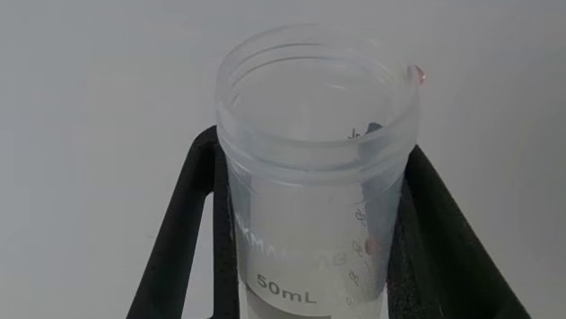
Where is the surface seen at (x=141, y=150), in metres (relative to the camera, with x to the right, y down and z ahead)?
(-0.076, -0.005, 0.307)

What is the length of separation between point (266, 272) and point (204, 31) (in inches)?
8.86

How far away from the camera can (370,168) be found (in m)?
0.100

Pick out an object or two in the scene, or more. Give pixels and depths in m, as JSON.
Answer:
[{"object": "empty test tube", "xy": [312, 200], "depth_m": 0.101}]

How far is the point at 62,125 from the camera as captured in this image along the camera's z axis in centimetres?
30.0

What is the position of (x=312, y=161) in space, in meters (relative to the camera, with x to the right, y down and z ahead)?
(0.005, 0.000, 0.097)

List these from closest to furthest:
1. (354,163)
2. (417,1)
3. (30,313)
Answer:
1. (354,163)
2. (30,313)
3. (417,1)

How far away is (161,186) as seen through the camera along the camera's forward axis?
309 mm

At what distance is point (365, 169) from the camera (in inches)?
3.93

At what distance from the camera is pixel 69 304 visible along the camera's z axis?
0.300 meters

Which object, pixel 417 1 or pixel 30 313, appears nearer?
pixel 30 313

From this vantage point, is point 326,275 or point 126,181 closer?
point 326,275

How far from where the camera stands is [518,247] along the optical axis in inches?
13.80

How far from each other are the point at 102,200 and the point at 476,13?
9.28 inches

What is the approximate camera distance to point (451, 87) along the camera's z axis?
338mm

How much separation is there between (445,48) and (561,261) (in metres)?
0.146

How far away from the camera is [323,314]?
114 millimetres

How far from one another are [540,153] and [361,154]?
11.35 inches
